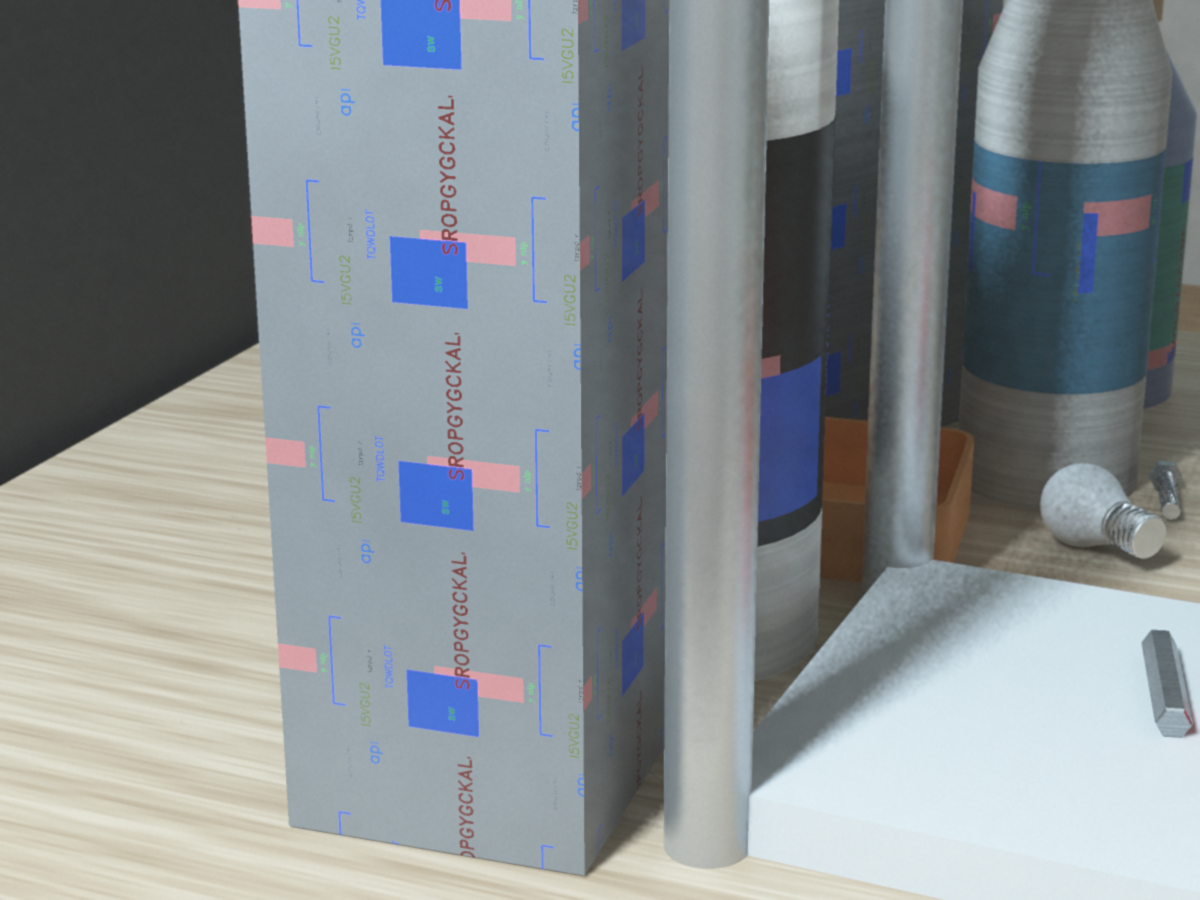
How far is the bolt at (x=1167, y=487) from where the picture was taken in centimeters? Close to 71.8 centimetres.
distance the bulb at (x=1098, y=512) and the bolt at (x=1167, y=487)
Measure in centimeters. Estimated: 5.6 centimetres.
Work out how far the spot at (x=816, y=513) is from the camera's viewpoint. Measure in centimeters. Roughly 60.8 centimetres from the viewpoint.
How far is the spot at (x=221, y=317) to the spot at (x=251, y=117) in centimeters? They're about 41.8 centimetres apart.
Please tell me the depth of the bulb at (x=1098, y=512) as seen from the camera. Measure in centimeters. Looks like 67.3 centimetres.
Which one is closer up, the spot at (x=829, y=619) or the spot at (x=457, y=394)? Pretty sure it's the spot at (x=457, y=394).
